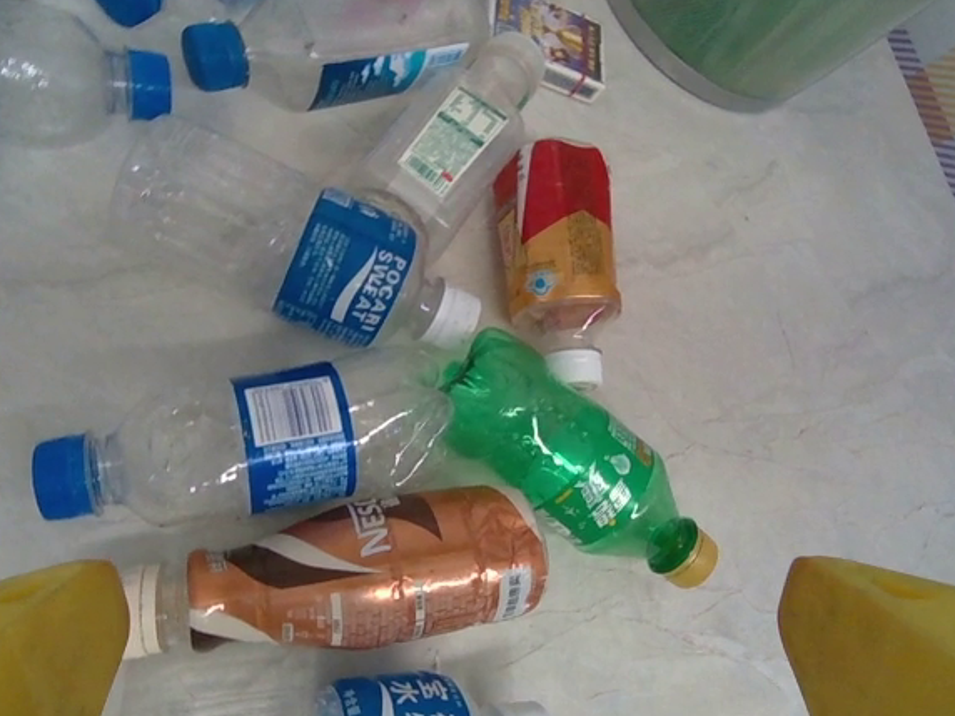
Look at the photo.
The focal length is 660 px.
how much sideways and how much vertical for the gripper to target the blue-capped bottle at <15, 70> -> Left 0.170 meters; up 0.058 meters.
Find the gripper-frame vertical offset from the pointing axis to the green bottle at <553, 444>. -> Down 0.094 meters.
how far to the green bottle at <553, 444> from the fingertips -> Approximately 0.204 meters.
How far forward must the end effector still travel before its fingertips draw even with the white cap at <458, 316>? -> Approximately 0.211 meters.
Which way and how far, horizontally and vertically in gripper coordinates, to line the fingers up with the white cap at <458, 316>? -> Right 0.005 meters; down 0.048 meters.
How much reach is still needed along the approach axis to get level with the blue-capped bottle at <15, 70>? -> Approximately 0.209 meters.
